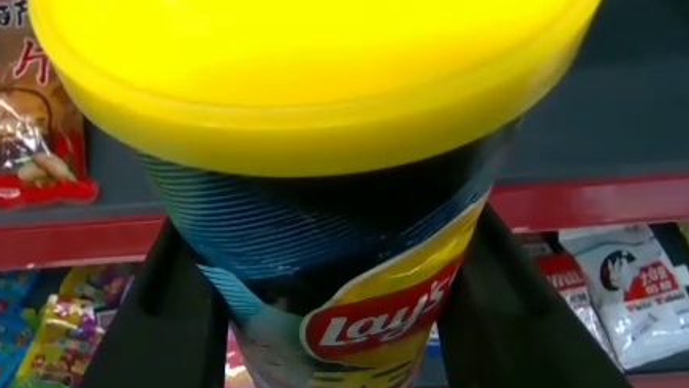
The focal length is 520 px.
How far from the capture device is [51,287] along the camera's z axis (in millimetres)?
797

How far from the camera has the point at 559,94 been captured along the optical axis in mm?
473

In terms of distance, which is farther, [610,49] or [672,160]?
[610,49]

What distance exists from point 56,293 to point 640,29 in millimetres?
855

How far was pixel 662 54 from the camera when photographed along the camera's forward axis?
0.515 m

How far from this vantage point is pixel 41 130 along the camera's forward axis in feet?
1.282

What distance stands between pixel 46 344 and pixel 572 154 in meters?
0.738

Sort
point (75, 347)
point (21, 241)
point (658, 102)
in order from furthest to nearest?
1. point (75, 347)
2. point (658, 102)
3. point (21, 241)

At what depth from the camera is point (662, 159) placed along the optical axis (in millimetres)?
427

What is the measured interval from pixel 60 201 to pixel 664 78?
0.536 m

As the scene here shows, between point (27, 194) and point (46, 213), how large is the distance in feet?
0.076

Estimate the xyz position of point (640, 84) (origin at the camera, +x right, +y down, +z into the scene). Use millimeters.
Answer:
(262, -98, 485)

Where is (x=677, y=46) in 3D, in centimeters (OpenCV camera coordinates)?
(31.7, -14.2, 52.5)

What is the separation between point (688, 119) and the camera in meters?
0.457

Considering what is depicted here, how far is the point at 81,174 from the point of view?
400mm

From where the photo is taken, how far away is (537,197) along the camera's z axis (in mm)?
404

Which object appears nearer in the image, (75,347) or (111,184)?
(111,184)

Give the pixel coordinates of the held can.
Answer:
(319, 15)
